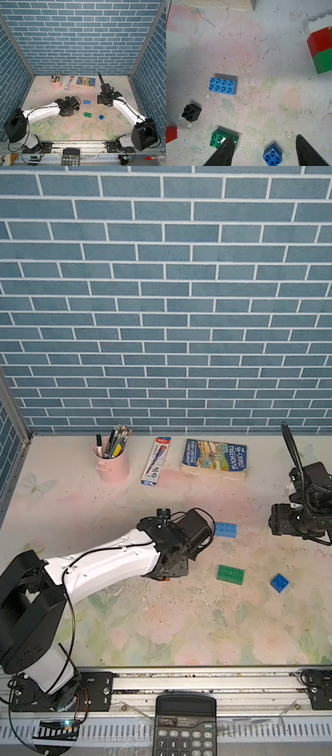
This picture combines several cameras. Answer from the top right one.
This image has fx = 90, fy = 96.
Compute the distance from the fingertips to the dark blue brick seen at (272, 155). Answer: ~5.8 inches
